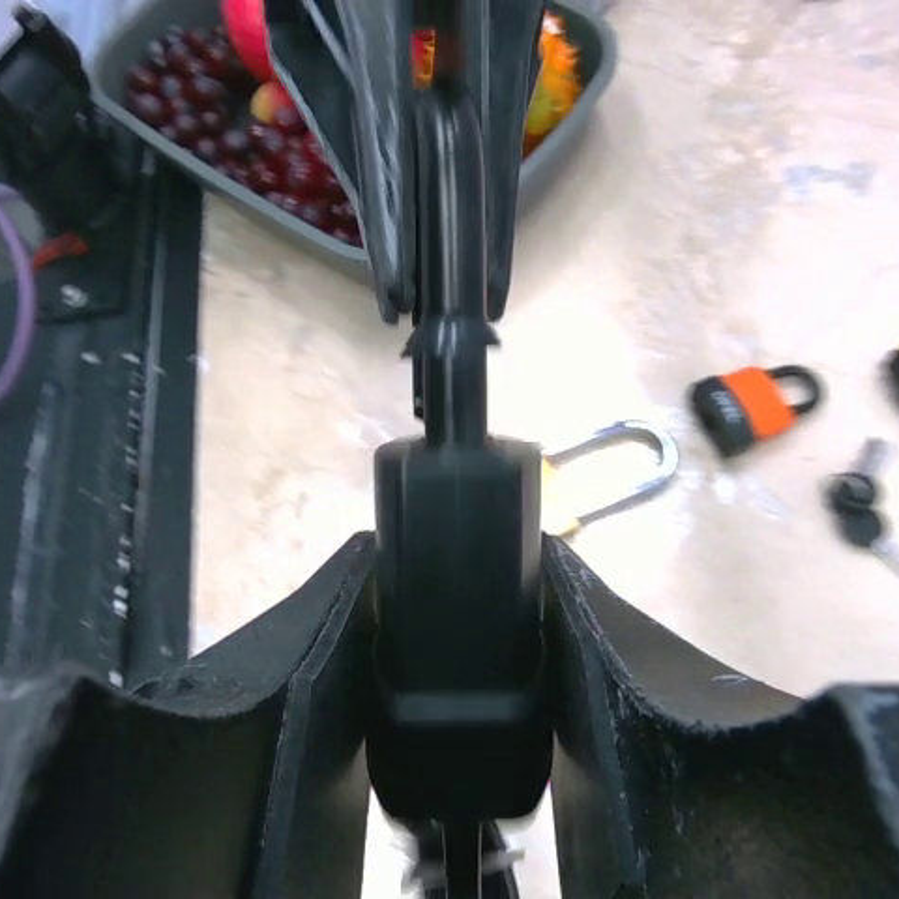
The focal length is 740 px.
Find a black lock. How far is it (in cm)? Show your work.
Position in the image: (742, 407)
Opposite edges: (742, 369), (774, 435)
Apparent span = sqrt((774 - 742)^2 + (435 - 369)^2) = 73 px
True span: about 4.2 cm
Distance from the camera = focal length * true span / apparent span = 740 * 4.2 / 73 = 42.6 cm
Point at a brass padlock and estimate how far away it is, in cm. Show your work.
Position in the image: (654, 439)
Opposite edges: (587, 437), (620, 510)
Apparent span = sqrt((620 - 587)^2 + (510 - 437)^2) = 80 px
True span: about 4.8 cm
Distance from the camera = focal length * true span / apparent span = 740 * 4.8 / 80 = 44.4 cm
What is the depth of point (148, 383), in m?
0.488
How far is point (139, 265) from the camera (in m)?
0.525
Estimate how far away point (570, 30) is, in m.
0.504
